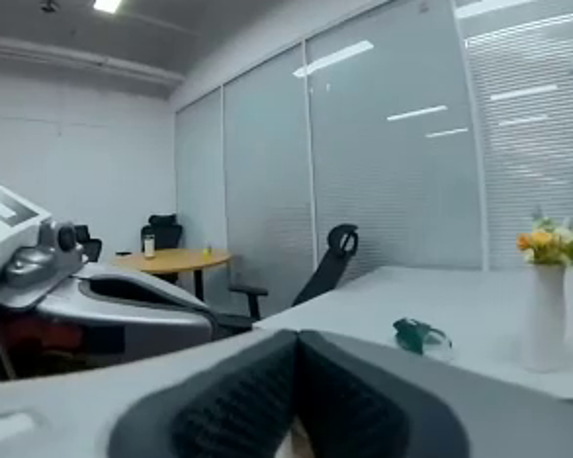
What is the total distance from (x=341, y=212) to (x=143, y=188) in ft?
8.512

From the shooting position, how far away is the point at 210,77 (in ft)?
9.365

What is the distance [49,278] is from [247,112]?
8.425ft

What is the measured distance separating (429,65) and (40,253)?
180.6cm

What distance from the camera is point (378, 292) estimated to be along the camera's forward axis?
122.0 centimetres

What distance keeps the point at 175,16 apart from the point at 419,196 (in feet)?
11.962

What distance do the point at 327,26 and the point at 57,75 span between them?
3053 millimetres

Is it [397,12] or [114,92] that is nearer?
[397,12]

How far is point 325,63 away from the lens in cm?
185.1

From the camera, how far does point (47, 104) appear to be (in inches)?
101.73

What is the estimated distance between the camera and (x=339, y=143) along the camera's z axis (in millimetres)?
1863

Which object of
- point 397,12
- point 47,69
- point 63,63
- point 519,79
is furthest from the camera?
point 47,69

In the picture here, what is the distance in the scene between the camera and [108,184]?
310.7 centimetres

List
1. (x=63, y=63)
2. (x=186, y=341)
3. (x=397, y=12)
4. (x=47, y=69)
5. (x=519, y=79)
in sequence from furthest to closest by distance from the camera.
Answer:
(x=47, y=69), (x=63, y=63), (x=397, y=12), (x=519, y=79), (x=186, y=341)

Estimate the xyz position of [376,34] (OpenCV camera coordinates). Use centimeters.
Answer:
(56.9, -122.6, 155.9)

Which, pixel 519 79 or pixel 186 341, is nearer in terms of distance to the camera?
pixel 186 341

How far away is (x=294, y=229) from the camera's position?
2.219 m

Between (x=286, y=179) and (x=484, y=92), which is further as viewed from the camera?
(x=286, y=179)

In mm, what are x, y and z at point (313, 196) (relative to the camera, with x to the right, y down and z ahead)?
(193, -226, 2053)

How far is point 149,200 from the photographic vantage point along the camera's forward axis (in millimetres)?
3429

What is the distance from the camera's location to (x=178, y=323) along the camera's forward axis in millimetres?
159

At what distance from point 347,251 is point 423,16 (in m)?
1.441

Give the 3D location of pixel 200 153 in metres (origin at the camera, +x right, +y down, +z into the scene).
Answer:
(-0.952, -0.810, 3.085)
